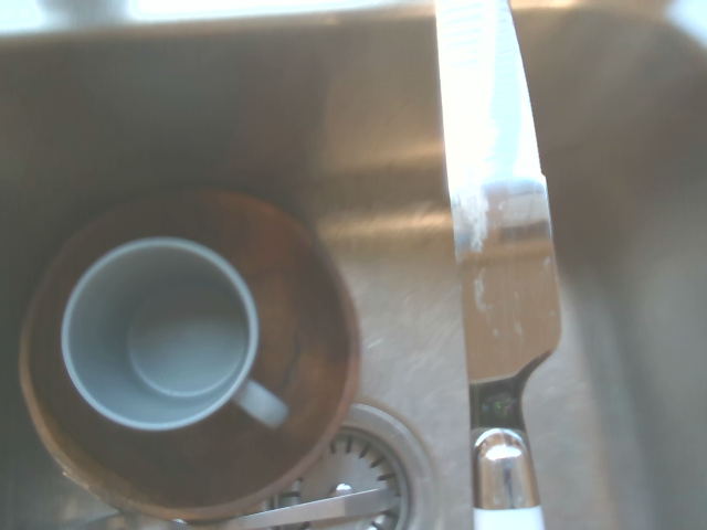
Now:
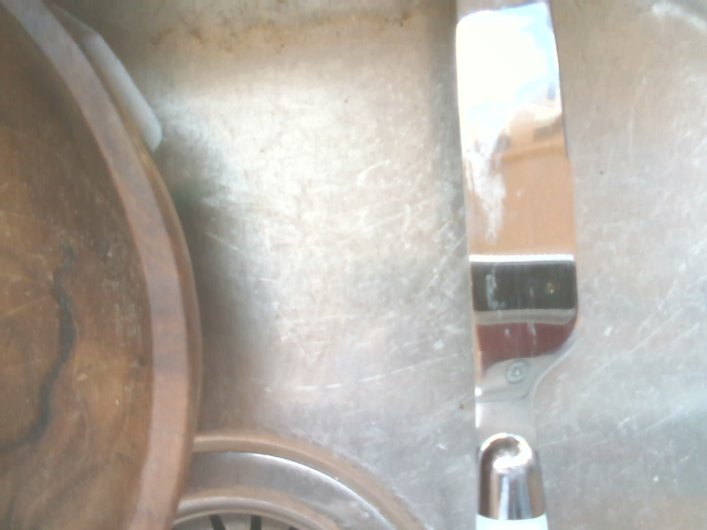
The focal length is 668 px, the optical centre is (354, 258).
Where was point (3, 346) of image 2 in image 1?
[271, 351]
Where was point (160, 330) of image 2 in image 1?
[352, 343]
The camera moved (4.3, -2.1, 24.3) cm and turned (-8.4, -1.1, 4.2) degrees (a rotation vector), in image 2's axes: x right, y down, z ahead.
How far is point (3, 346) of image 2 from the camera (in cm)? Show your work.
Match in image 1: (271, 351)
Lens distortion: small
Without the rotation = (271, 351) rotated by (8.4, 1.1, -4.2) degrees = (288, 258)
Disparity in x = 288 − 3 = 285 px
Pixels from centre = 288 − 354 = -66 px
Depth = (focal length × move right − pixels from centre × move ahead) / disparity = (668 × 4.3 − (-66) × 24.3) / 285 = (2872.4 − (-1603.8)) / 285 = 4476.2 / 285 = 15.7 cm
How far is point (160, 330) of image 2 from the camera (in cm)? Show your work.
Match in image 1: (352, 343)
Lens distortion: small
Without the rotation = (352, 343) rotated by (8.4, 1.1, -4.2) degrees = (367, 244)
Disparity in x = 367 − 160 = 207 px
Pixels from centre = 367 − 354 = 13 px
Depth = (focal length × move right − pixels from centre × move ahead) / disparity = (668 × 4.3 − 13 × 24.3) / 207 = (2872.4 − 315.9) / 207 = 2556.5 / 207 = 12.4 cm
